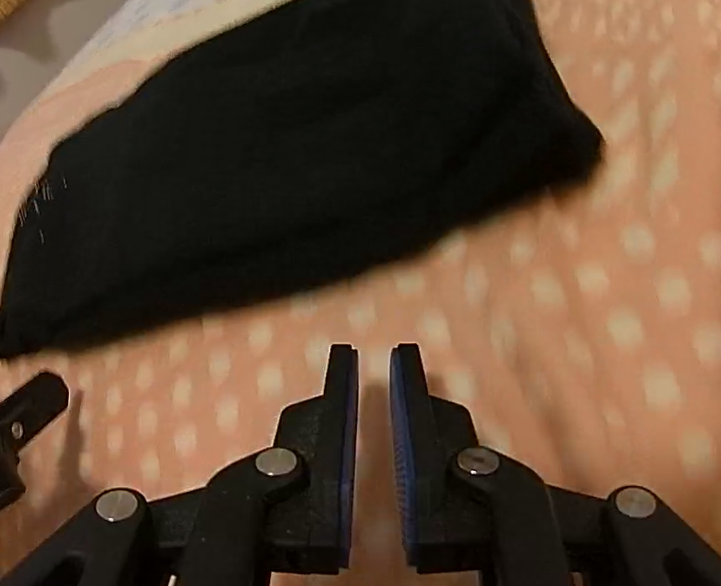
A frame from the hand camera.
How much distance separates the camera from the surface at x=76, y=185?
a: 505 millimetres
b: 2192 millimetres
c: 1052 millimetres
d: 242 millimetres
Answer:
d: 242 millimetres
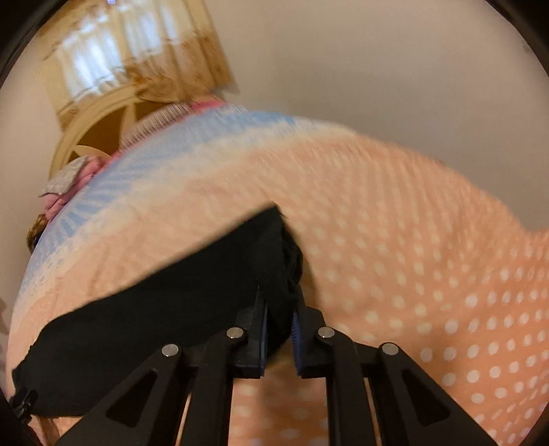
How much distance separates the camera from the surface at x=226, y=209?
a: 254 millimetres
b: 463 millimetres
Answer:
a: 254 millimetres
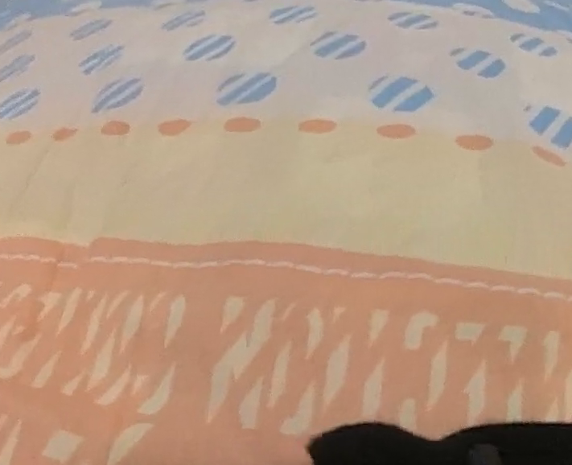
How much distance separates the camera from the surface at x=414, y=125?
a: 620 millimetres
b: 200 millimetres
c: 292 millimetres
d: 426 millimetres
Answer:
b: 200 millimetres
